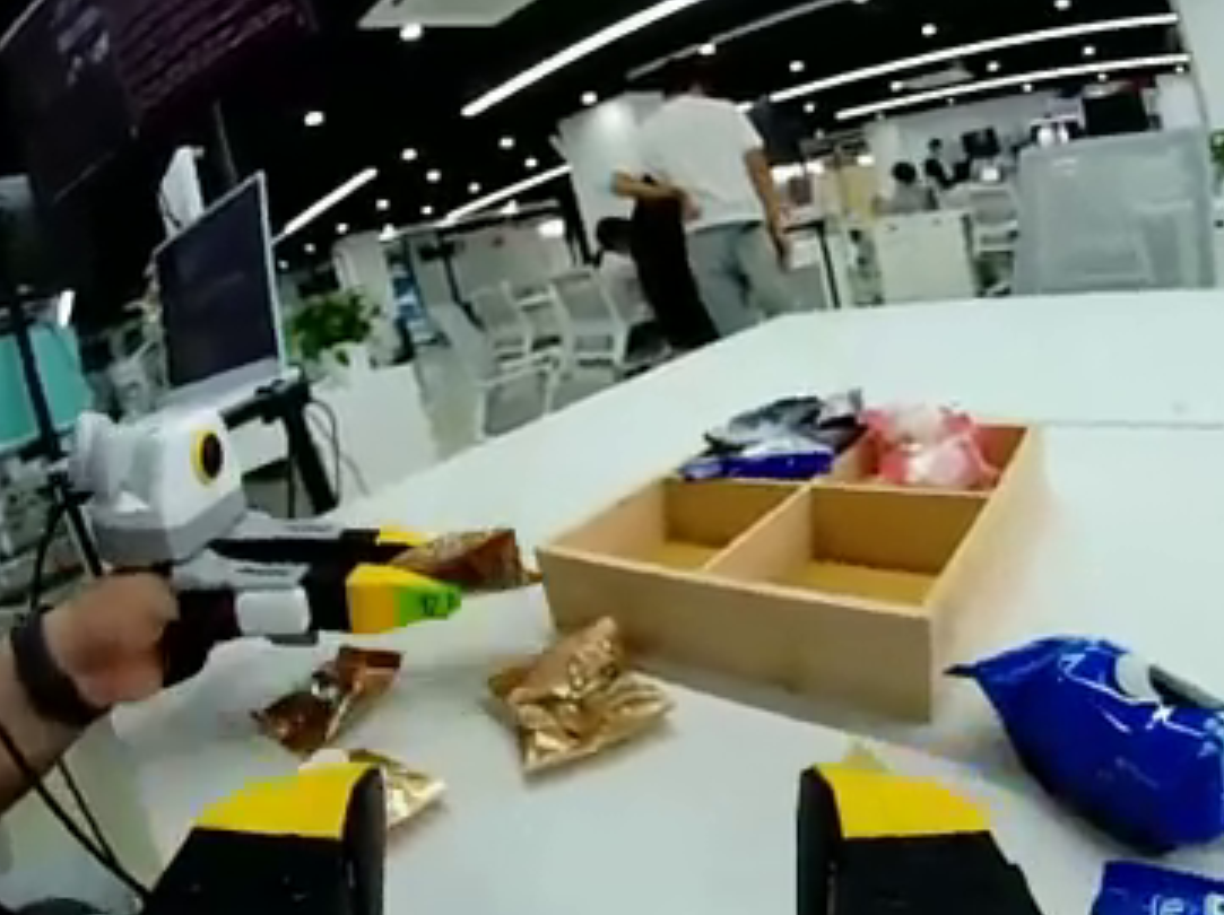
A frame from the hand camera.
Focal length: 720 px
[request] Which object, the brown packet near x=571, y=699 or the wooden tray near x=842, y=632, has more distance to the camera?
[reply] The brown packet lies farther out.
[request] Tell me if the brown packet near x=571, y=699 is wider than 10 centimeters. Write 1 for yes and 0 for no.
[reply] 0
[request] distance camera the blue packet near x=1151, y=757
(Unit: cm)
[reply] It's roughly 13.4 centimeters from the lens.
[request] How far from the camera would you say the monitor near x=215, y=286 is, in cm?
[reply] Roughly 82.0 centimeters.
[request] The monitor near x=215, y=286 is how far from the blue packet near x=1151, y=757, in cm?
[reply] 98.3 centimeters or so.
